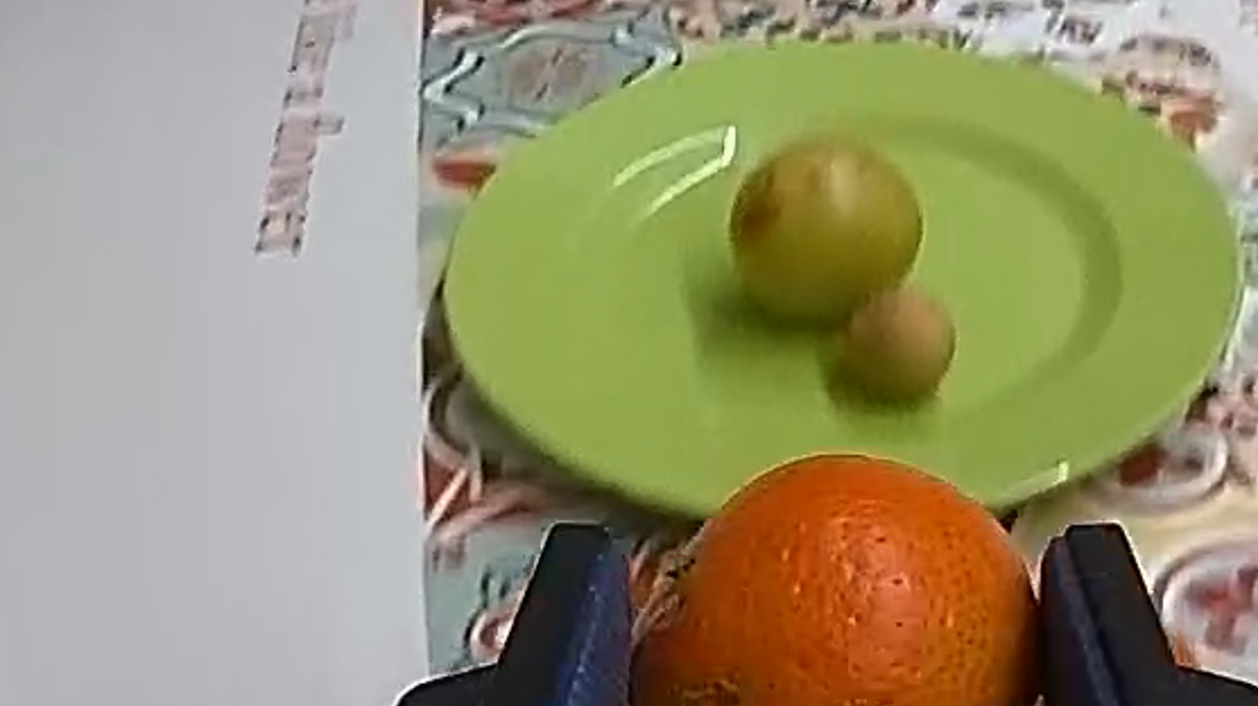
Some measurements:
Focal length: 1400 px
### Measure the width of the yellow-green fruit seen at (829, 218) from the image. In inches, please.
Roughly 2.0 inches.

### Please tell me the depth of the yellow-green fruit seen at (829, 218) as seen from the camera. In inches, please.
Roughly 13.8 inches from the viewpoint.

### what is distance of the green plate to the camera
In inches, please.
Its depth is about 15.7 inches.

